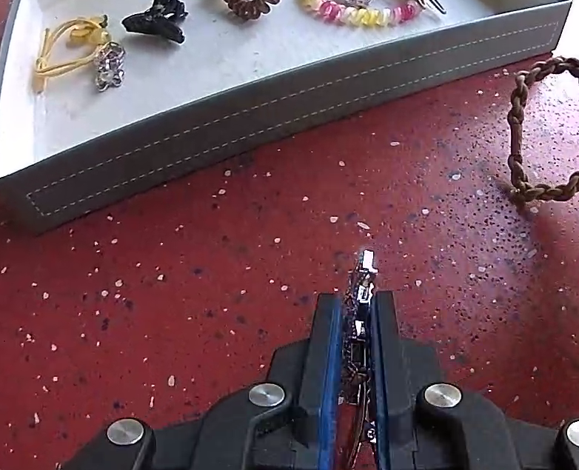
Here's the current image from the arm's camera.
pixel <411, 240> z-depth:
0.164 m
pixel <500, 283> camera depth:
0.152 m
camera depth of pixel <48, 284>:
0.165 m
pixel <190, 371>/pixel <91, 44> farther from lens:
Pixel <91, 44>
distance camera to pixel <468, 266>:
0.156 m
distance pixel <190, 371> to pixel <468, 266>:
0.104 m
